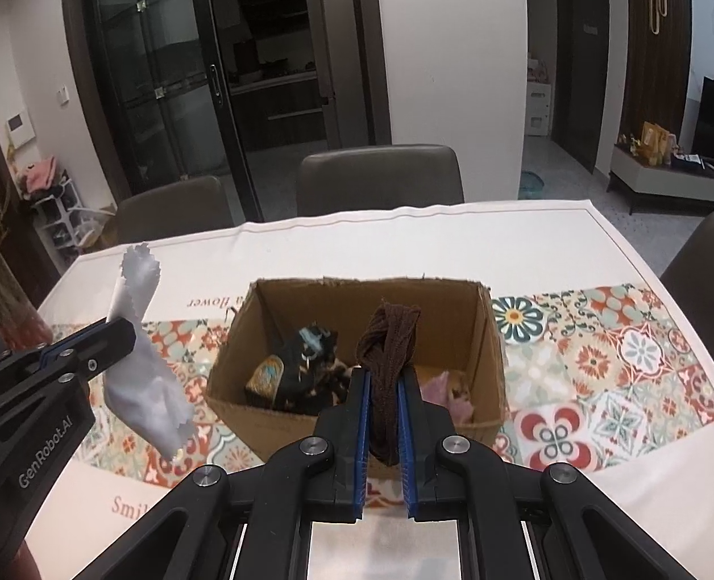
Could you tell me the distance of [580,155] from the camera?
8.571 feet

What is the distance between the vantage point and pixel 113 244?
1.658 meters

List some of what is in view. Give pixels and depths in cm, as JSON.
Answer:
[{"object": "brown knitted cloth", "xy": [388, 343], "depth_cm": 11.5}, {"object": "dark patterned cloth", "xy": [307, 366], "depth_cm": 29.2}, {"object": "open cardboard box", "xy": [239, 349], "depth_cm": 32.4}]

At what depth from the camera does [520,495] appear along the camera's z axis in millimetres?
60

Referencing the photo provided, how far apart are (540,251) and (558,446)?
373 millimetres

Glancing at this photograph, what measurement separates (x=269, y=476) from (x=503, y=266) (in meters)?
0.567

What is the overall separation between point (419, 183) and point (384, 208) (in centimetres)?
9.7

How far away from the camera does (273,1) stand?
8.227 ft

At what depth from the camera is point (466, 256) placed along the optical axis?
23.40 inches

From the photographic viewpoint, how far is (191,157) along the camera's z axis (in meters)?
1.634

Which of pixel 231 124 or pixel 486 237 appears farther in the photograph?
pixel 231 124

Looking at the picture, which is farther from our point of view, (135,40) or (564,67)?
(564,67)

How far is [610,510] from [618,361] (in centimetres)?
46.0

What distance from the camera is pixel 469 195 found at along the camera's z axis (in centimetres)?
156.7

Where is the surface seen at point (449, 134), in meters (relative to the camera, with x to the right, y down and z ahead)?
(0.392, -0.676, 1.376)

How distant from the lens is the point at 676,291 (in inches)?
19.52

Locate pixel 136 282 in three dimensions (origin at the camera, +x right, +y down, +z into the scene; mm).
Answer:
(-121, -4, 165)

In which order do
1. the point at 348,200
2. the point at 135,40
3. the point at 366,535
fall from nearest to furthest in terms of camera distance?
the point at 366,535
the point at 348,200
the point at 135,40
